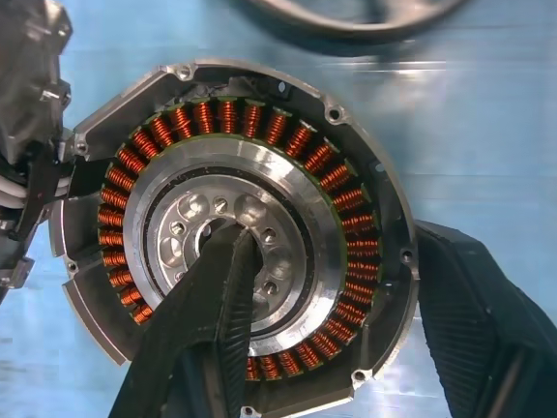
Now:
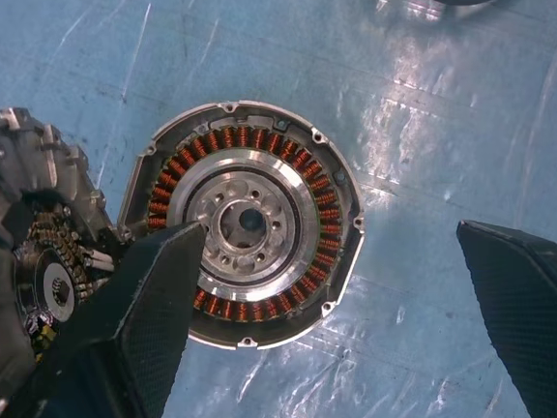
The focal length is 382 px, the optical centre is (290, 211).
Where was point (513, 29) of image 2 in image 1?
[488, 43]
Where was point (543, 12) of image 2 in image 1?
[528, 4]
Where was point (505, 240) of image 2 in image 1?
on the gripper
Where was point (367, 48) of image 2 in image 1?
hidden
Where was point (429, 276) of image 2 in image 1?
hidden
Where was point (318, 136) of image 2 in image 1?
moved
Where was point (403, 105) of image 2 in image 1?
hidden
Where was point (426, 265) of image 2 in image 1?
hidden
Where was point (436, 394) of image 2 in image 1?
out of view
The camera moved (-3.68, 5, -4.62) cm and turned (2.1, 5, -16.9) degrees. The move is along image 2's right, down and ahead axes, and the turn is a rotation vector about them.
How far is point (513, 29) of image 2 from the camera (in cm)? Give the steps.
Same point in image 1: (488, 43)
Lens distortion: small
With the camera's turn undone = (488, 43) rotated by (-2.1, -5, 16.9) degrees = (481, 122)
Parallax in y = 122 - 29 = 93 px
Pixels from centre = 122 - 211 = -89 px
Depth = (focal length * move down - pixels from centre * move ahead) / parallax = (382 * 5 - (-89) * (-4.62)) / 93 = (1910 - 411.18) / 93 = 1498.82 / 93 = 16.1 cm
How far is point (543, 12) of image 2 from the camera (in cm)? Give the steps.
Same point in image 1: (528, 4)
Lens distortion: too large to triangulate
Depth ≈ 15.3 cm
